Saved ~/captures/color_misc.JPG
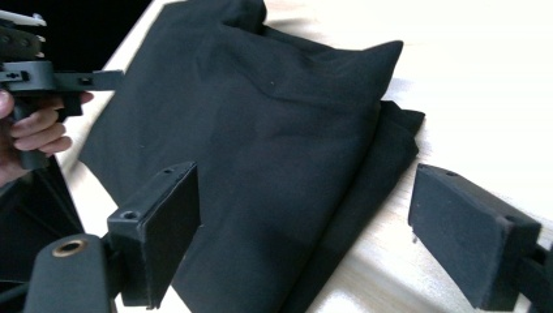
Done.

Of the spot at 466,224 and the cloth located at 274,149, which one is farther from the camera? The cloth located at 274,149.
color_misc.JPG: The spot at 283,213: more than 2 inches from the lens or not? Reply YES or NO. YES.
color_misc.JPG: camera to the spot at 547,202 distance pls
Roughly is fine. 3 inches.
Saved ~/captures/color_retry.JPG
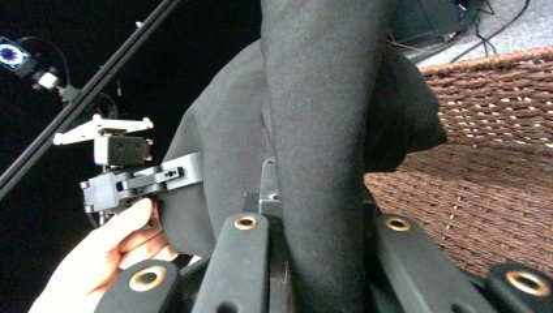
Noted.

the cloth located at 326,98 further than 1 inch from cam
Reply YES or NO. YES.
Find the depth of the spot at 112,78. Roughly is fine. 36 inches.
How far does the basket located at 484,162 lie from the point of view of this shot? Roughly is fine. 11 inches.
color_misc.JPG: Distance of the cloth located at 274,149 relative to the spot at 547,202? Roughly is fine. 4 inches.
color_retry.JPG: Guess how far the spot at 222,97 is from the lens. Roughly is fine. 8 inches.
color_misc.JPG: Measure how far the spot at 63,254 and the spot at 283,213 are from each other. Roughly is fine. 3 inches.
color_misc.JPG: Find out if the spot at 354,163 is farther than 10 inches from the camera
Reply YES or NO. NO.
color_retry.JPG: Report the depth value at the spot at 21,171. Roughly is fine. 33 inches.
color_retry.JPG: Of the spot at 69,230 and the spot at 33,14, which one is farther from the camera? The spot at 69,230.
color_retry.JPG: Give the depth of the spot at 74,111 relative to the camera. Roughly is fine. 35 inches.
